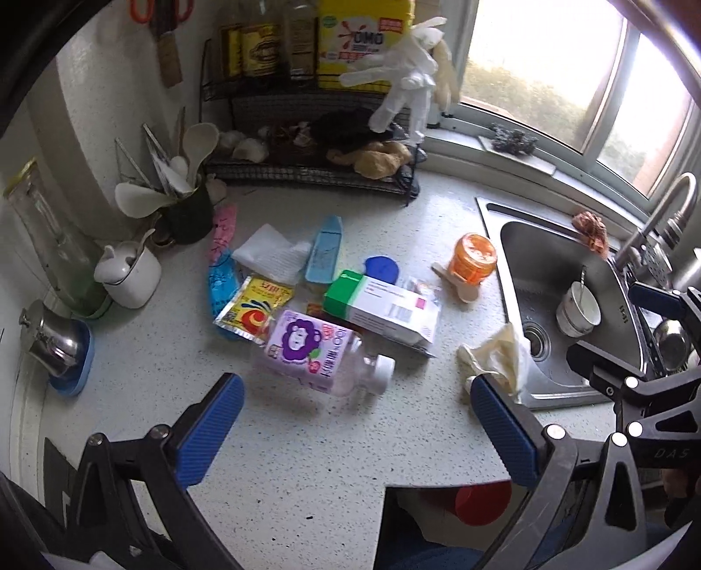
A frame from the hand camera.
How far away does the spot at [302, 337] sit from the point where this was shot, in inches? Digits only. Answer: 9.8
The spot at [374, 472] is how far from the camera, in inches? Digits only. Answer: 8.9
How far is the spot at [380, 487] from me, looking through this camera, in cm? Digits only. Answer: 21.6
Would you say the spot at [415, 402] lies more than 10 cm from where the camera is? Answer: yes
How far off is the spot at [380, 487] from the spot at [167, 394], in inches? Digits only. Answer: 10.3
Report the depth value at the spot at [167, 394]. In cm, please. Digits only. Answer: 24.6
